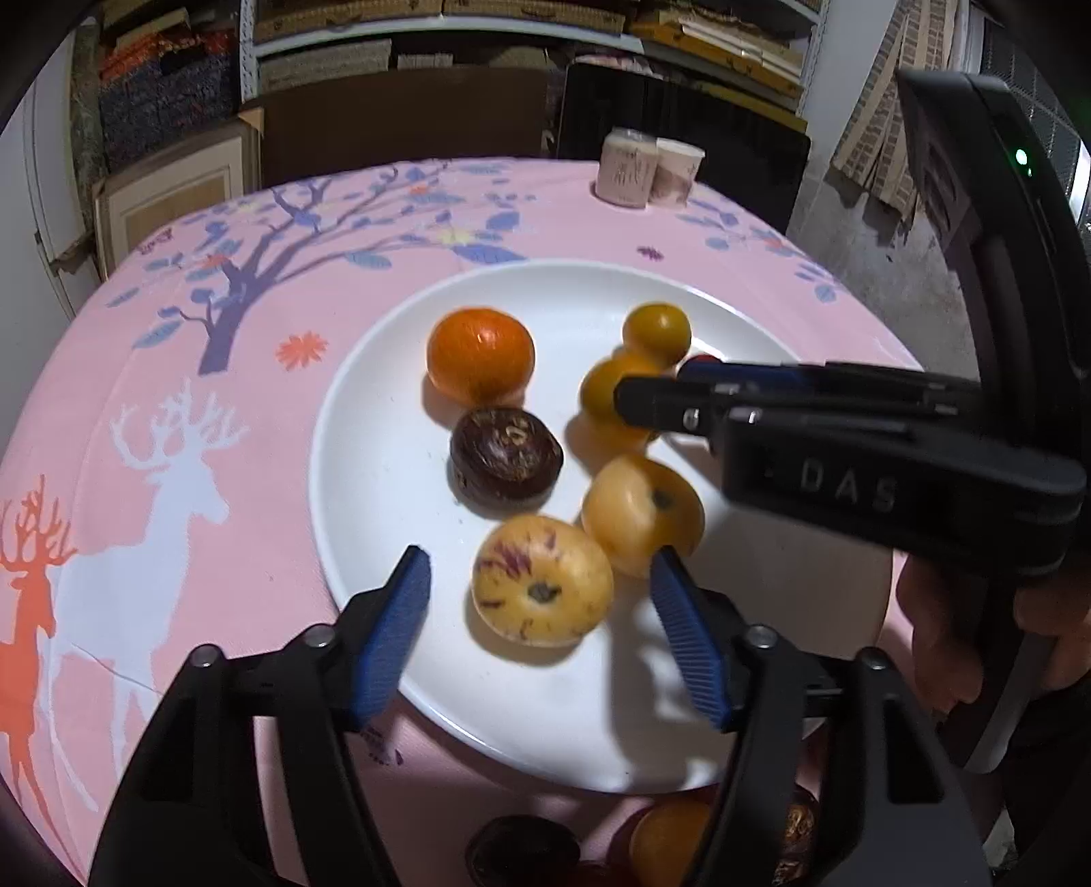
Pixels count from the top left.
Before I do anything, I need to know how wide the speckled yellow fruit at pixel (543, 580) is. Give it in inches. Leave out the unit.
1.6

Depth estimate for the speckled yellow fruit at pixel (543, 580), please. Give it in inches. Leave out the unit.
4.3

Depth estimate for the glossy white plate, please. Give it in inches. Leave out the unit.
4.5

